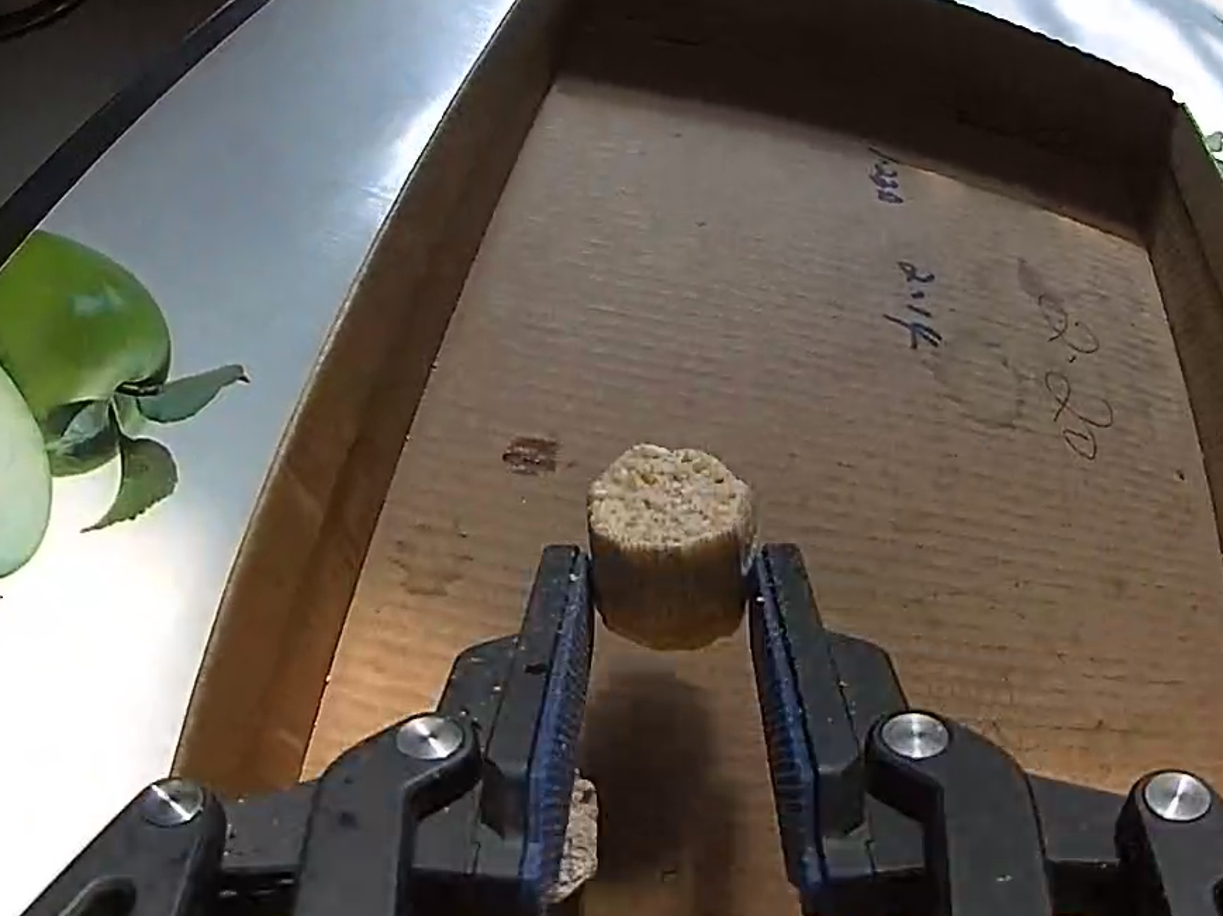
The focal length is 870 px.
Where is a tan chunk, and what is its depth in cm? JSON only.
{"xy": [672, 515], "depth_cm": 11.7}
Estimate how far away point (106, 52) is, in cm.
132.6
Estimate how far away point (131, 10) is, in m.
1.41
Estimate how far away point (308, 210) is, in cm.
18.9
